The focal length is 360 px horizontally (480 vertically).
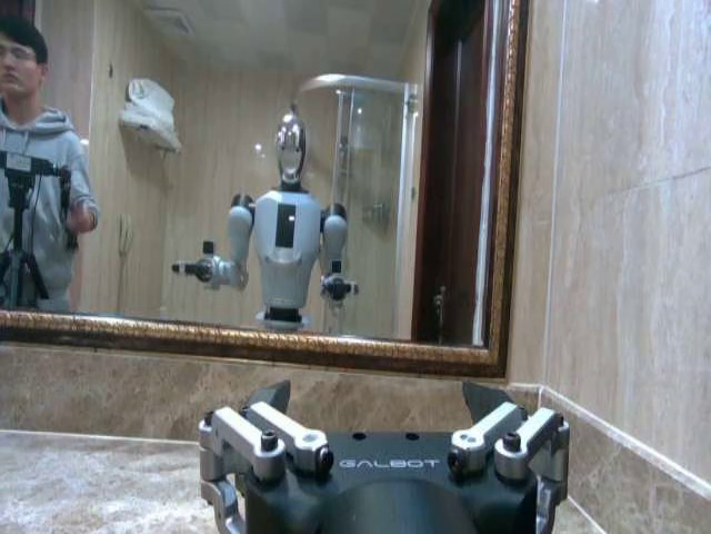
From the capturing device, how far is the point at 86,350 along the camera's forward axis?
2.020 ft

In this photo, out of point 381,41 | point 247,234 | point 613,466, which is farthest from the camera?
point 381,41

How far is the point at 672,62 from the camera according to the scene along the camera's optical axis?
0.432 metres

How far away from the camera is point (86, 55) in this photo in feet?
3.568

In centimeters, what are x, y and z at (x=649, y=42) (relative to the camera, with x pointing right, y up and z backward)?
(37.8, 22.5, -46.4)

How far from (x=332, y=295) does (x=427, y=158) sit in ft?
1.433

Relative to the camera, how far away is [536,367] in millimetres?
641

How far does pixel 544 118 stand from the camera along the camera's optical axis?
644 millimetres

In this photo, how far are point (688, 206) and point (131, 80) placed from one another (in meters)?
1.496

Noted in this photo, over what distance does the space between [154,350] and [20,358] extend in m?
0.219

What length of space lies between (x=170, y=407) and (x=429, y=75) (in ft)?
2.987

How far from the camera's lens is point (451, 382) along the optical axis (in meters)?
0.633

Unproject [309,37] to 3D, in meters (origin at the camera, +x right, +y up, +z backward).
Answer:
(-0.189, 0.688, -1.392)

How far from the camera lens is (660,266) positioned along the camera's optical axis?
435 millimetres

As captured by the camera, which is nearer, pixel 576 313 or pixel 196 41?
pixel 576 313

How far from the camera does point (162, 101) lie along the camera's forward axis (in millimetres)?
1310

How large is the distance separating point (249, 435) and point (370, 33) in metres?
1.439

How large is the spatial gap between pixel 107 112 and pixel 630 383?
1452 millimetres

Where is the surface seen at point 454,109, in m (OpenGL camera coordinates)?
(0.276, 0.353, -1.027)

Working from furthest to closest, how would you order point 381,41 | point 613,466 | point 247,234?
1. point 381,41
2. point 247,234
3. point 613,466

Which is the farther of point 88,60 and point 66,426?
point 88,60

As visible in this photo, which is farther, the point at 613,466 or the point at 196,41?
the point at 196,41

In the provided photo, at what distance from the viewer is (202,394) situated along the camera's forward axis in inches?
24.38
